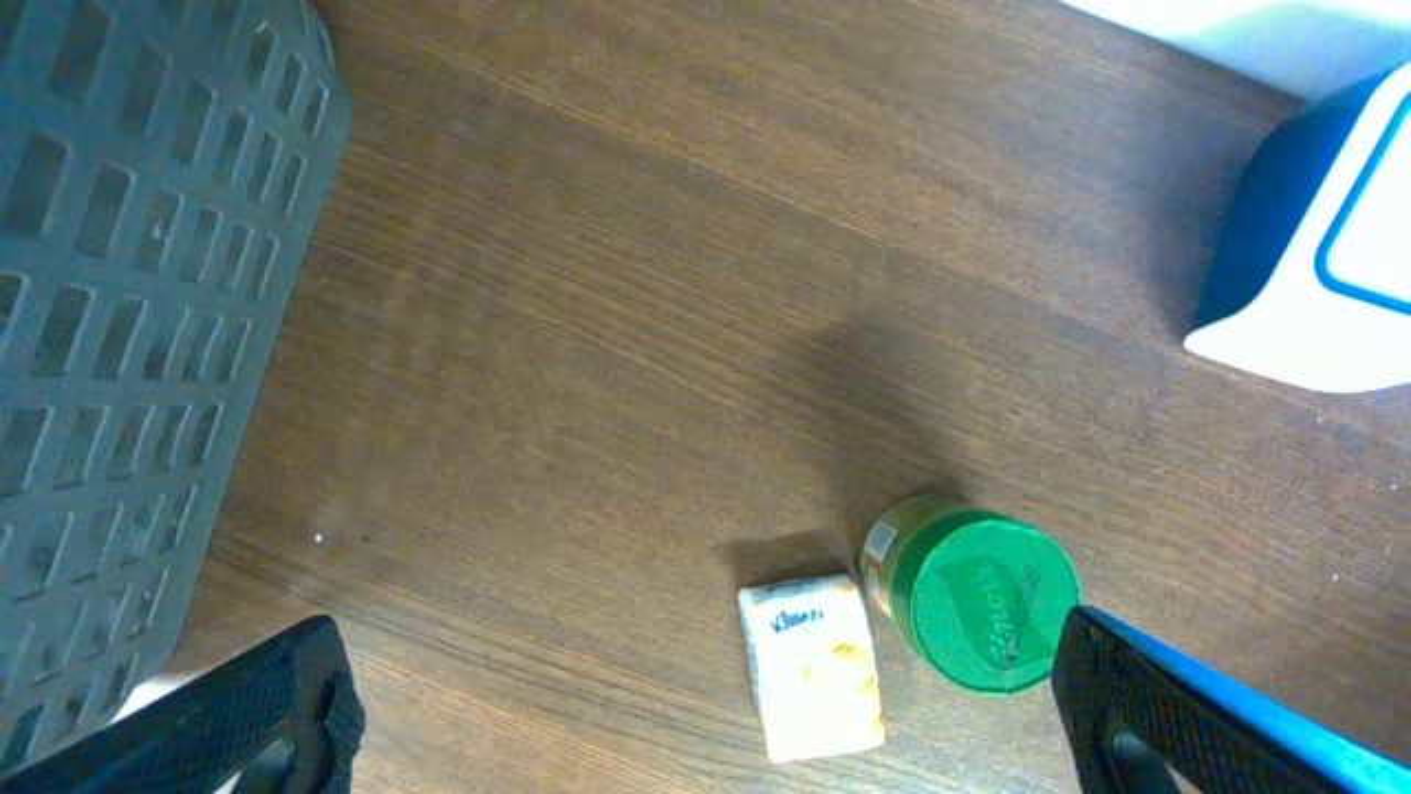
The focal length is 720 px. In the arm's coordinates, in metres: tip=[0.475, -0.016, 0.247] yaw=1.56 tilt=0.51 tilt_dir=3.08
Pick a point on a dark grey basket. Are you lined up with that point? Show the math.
Dark grey basket: at (173, 100)
Going straight down, the gripper lands at: (690, 497)
Offset right in the picture ≈ -0.160 m
Offset up in the picture ≈ 0.130 m
Picture right, in the arm's axes = (cos(yaw), sin(yaw)) = (cos(1.56), sin(1.56)) = (0.011, 1.000)
Picture up, in the arm's axes = (-sin(yaw), cos(yaw)) = (-1.000, 0.011)
Move = offset right * picture right + offset up * picture up = -0.160 * (0.011, 1.000) + 0.130 * (-1.000, 0.011) = (-0.132, -0.159) m
New position = tip + move = (0.475, -0.016) + (-0.132, -0.159) = (0.343, -0.175) m
Length of the move = sqrt((-0.132)^2 + (-0.159)^2) = 0.207 m
Lined up (within 0.02 m)? 0.207 >= 0.02, so no
